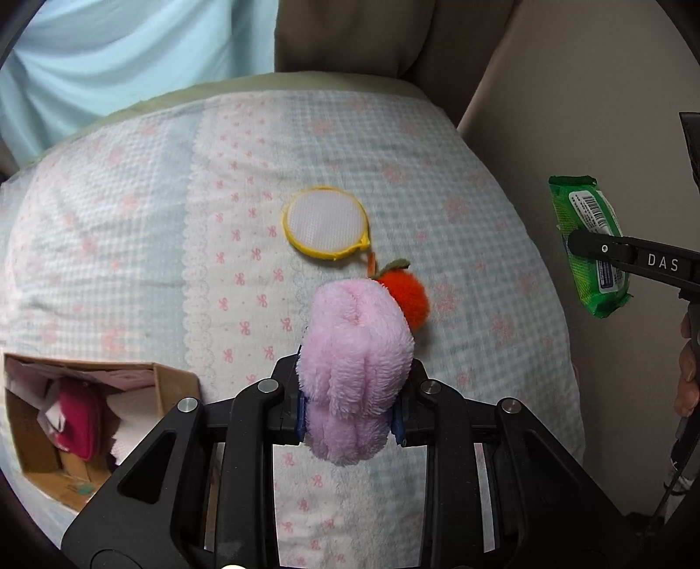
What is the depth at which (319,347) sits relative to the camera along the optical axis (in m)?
0.082

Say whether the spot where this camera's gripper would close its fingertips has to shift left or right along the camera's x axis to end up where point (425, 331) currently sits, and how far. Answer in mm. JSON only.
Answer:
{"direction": "right", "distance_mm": 88}

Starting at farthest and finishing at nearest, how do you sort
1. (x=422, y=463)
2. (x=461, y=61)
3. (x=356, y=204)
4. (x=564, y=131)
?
(x=461, y=61) > (x=564, y=131) > (x=356, y=204) > (x=422, y=463)

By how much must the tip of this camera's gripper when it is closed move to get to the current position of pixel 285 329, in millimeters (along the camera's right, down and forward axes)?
(-74, 34, 158)

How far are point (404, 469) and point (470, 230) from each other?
0.343 metres

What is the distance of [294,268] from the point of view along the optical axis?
31.9cm

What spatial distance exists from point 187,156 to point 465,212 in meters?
0.471

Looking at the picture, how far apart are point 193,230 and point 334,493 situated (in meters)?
0.366

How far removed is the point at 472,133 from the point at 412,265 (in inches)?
22.83

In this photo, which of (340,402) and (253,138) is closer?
(340,402)

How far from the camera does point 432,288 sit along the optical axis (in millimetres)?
334

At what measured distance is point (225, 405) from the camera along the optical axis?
7.2 centimetres

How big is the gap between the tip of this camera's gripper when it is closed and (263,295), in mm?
198

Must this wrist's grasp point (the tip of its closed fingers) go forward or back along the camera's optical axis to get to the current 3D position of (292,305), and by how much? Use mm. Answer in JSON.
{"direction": "forward", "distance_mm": 171}

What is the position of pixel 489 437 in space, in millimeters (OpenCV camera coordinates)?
(42, 52, 62)

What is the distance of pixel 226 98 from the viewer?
17.10 inches

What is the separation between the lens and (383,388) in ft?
0.246

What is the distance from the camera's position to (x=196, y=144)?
378 mm

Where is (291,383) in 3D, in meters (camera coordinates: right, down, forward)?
(-0.020, 0.039, 0.084)

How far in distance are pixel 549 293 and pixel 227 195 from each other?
0.517m

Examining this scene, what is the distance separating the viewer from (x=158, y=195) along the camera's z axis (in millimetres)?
329

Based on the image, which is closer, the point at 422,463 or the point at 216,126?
the point at 422,463

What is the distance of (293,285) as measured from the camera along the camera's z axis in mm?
311

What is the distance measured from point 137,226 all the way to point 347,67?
61.1 cm

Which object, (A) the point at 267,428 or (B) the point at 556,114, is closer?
(A) the point at 267,428

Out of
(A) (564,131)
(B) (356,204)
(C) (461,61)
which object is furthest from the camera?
(C) (461,61)

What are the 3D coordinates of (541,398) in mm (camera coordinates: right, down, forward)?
(274, 188, 282)
